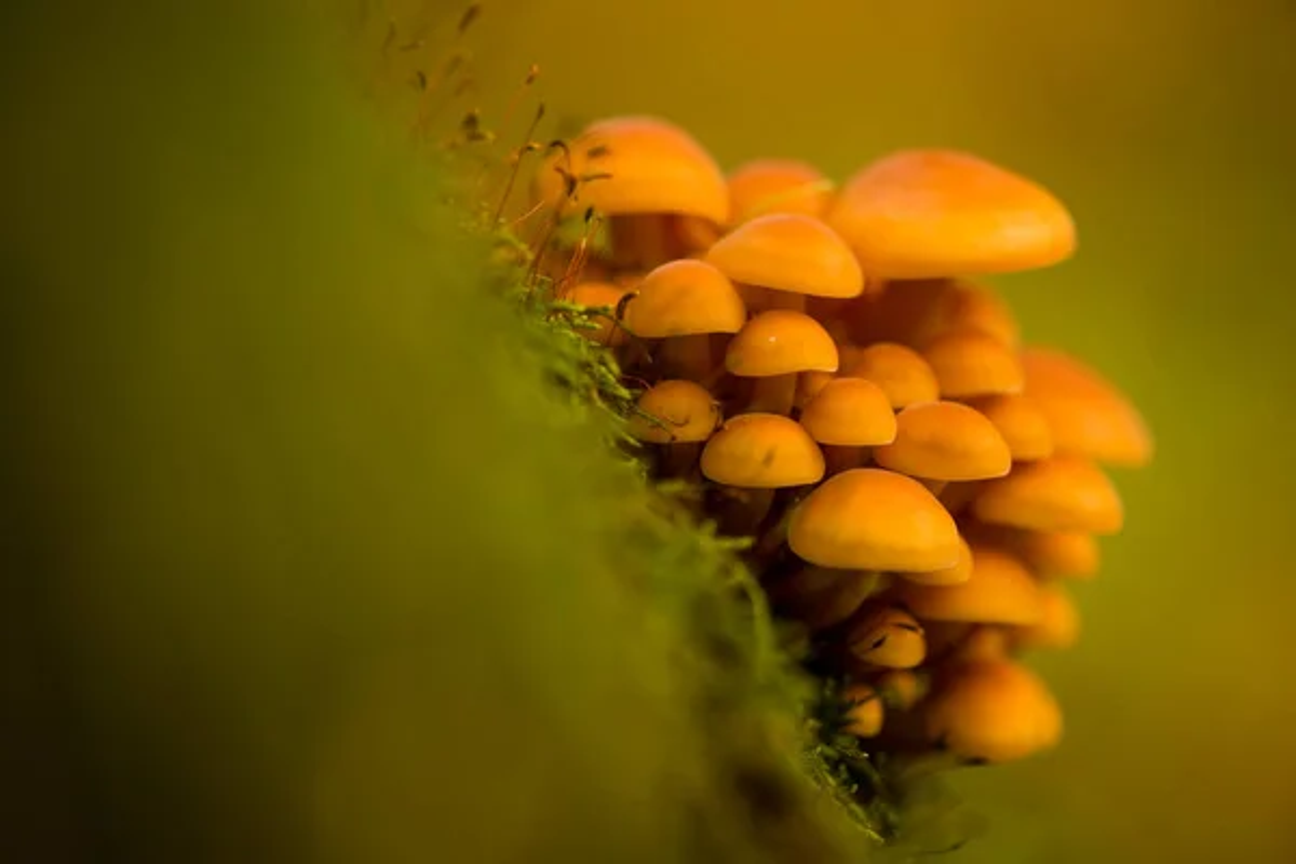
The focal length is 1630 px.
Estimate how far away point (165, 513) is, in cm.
9.6
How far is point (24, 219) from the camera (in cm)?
9.6
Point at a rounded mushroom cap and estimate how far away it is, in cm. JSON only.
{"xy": [949, 217], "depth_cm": 15.1}
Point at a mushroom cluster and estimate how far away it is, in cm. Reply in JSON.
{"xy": [862, 407], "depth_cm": 14.4}
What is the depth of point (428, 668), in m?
0.10
